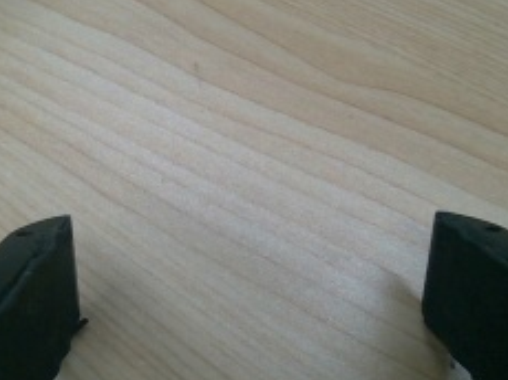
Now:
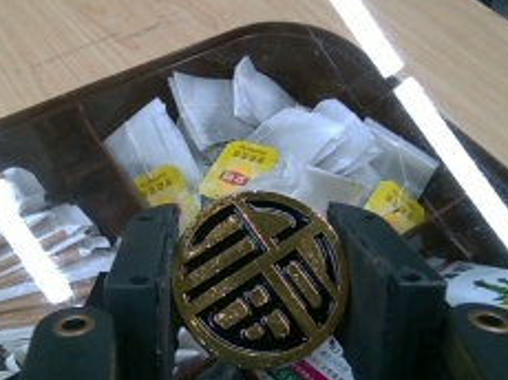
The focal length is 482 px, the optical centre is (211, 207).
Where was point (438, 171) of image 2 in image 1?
out of view
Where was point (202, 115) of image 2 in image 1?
out of view
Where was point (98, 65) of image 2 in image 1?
out of view
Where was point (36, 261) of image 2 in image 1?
out of view
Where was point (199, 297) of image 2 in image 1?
moved
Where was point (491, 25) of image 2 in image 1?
out of view
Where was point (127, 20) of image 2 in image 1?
out of view
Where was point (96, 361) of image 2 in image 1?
on the gripper
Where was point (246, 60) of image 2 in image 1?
out of view
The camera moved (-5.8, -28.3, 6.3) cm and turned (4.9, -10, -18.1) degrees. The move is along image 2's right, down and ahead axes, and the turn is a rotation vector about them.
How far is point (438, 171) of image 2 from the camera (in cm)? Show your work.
In image 1: out of view, so can't triangulate
Estimated depth ≈ 21.1 cm
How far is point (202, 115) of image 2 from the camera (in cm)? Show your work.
In image 1: out of view, so can't triangulate
Estimated depth ≈ 22.3 cm
